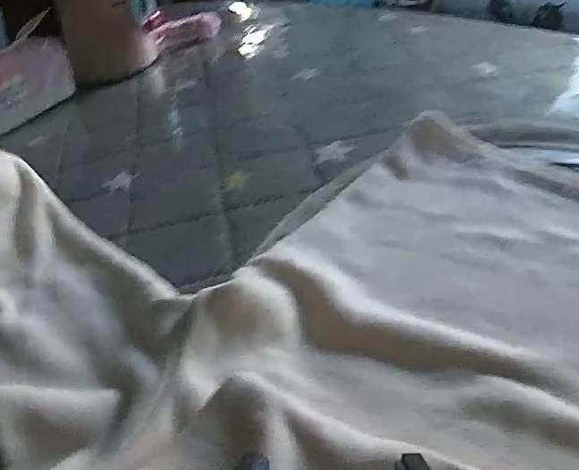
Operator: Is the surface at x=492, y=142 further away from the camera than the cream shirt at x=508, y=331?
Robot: yes
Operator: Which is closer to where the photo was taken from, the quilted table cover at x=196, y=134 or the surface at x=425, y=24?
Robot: quilted table cover at x=196, y=134
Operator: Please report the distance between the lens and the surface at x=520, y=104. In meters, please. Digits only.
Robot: 0.435
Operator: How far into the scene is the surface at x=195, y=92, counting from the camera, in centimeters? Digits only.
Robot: 51.8
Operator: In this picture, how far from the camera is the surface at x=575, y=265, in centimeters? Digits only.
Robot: 28.7
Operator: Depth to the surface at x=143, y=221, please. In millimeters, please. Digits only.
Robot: 367
